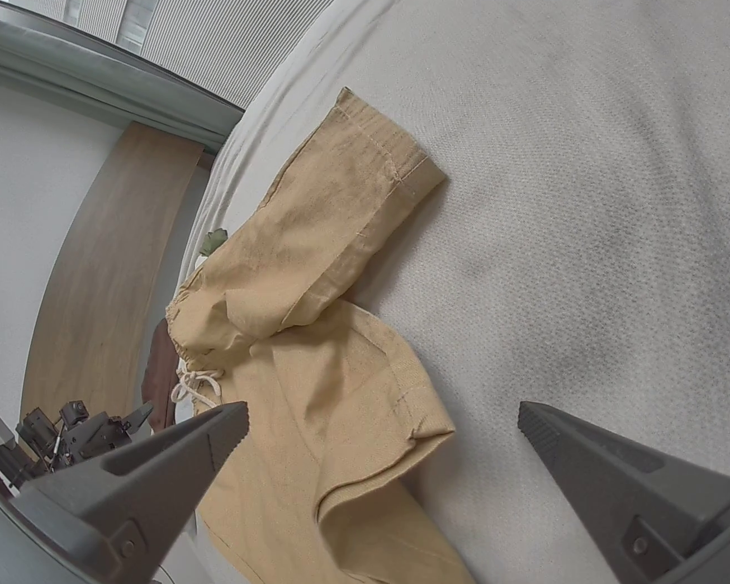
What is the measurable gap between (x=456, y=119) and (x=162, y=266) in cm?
123.3

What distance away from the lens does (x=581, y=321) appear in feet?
0.275

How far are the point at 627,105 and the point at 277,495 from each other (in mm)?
330

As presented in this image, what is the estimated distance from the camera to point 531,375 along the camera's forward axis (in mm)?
95

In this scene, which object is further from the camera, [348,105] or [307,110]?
[307,110]

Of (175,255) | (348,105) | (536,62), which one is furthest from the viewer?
(175,255)

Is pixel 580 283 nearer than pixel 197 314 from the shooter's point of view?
Yes

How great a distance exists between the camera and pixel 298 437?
205mm

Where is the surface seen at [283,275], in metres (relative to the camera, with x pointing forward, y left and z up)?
(0.272, 0.078, 0.015)

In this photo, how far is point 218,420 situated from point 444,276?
11.1cm

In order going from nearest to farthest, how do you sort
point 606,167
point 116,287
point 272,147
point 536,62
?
1. point 606,167
2. point 536,62
3. point 272,147
4. point 116,287

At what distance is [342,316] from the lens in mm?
176

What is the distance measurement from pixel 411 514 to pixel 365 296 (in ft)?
0.388

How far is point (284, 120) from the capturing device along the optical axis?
0.452 metres

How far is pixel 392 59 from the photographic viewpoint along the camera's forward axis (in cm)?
23.0

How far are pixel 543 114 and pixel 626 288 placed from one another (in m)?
0.089

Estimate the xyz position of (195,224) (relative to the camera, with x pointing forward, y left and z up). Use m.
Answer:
(1.057, 0.687, 0.258)

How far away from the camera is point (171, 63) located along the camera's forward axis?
0.896 meters

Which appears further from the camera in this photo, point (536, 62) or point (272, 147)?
point (272, 147)

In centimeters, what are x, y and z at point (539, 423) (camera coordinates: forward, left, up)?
(7.7, -5.3, -4.2)

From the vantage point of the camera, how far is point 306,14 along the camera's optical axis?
77.5 centimetres

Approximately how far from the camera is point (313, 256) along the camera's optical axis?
8.81 inches

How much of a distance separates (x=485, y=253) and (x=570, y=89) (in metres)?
0.091
